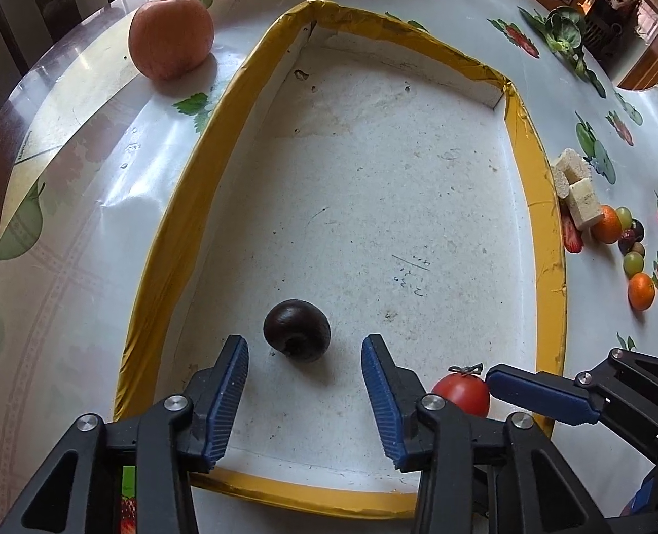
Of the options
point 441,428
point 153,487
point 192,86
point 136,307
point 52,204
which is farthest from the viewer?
point 192,86

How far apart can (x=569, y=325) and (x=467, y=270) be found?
10.2 cm

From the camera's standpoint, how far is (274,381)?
0.130 meters

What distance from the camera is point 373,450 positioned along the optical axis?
0.125 m

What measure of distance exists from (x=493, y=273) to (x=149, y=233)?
19.7 centimetres

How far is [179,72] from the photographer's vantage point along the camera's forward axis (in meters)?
0.180

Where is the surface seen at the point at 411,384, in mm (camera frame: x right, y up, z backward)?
(26, -36, -89)

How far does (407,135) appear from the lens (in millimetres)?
195

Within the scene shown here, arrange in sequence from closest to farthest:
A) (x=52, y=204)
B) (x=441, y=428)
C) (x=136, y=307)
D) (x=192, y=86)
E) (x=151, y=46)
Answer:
1. (x=441, y=428)
2. (x=136, y=307)
3. (x=52, y=204)
4. (x=151, y=46)
5. (x=192, y=86)

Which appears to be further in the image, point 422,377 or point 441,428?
point 422,377

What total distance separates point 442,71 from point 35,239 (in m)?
0.313

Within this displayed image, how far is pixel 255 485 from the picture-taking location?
0.081 metres

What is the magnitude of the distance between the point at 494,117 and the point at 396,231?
0.163 m

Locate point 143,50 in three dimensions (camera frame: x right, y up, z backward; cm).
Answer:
(-12.6, 15.3, -15.1)

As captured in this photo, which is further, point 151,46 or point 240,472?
point 151,46

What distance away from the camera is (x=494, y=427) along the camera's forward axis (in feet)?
0.236

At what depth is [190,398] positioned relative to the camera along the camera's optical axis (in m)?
0.076

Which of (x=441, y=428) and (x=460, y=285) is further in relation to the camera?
(x=460, y=285)

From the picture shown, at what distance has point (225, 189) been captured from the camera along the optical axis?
14.9cm

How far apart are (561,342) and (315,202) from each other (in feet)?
0.499

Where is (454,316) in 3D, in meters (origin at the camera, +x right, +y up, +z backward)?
(0.067, -0.026, -0.156)

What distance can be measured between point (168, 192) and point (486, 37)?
363mm

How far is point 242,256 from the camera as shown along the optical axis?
0.146m
